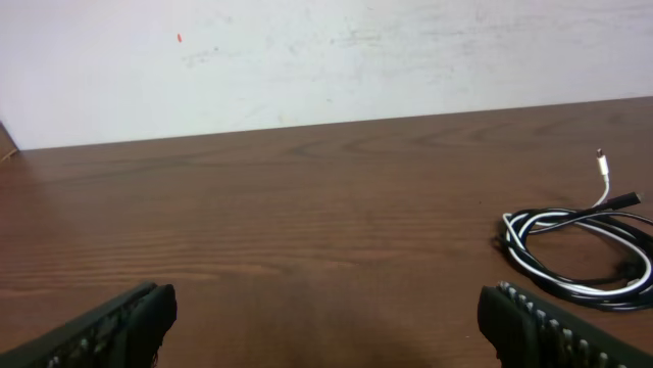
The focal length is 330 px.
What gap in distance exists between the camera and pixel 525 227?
1.059 feet

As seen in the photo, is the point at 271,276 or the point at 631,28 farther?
the point at 631,28

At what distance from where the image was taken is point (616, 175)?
415 millimetres

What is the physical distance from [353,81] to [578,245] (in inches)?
15.71

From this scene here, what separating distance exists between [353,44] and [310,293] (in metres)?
0.41

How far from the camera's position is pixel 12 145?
59.6 centimetres

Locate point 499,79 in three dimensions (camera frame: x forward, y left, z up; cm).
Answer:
(58.4, -30.2, 18.7)

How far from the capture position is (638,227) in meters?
0.33

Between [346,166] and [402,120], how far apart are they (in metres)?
0.19

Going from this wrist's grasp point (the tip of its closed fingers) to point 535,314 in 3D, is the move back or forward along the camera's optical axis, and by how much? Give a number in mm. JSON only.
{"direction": "back", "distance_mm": 18}

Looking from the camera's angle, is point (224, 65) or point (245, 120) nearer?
point (224, 65)

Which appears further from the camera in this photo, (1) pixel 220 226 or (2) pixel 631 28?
(2) pixel 631 28

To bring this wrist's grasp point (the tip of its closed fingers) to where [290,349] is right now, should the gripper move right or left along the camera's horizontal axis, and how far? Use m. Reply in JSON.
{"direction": "left", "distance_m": 0.029}

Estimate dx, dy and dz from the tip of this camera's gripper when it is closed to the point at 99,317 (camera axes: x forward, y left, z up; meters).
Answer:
(-0.025, 0.049, 0.005)

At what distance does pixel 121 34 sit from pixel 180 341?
48.1 cm

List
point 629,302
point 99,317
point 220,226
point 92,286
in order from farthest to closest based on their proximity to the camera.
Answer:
1. point 220,226
2. point 92,286
3. point 629,302
4. point 99,317

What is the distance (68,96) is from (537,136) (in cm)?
77.4

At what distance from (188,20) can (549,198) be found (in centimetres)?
55.7

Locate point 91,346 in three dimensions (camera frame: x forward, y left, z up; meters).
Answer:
(0.067, 0.049, -0.033)

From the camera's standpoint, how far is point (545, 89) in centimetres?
59.7

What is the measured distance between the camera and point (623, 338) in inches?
9.48

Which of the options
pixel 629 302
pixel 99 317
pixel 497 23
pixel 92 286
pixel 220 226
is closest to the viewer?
pixel 99 317

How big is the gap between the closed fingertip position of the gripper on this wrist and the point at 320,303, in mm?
202

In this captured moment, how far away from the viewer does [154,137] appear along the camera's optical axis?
0.60m

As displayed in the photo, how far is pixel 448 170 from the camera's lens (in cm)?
45.0

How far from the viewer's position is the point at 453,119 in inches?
23.23

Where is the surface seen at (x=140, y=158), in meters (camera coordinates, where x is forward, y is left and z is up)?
(0.542, 0.311, 0.042)
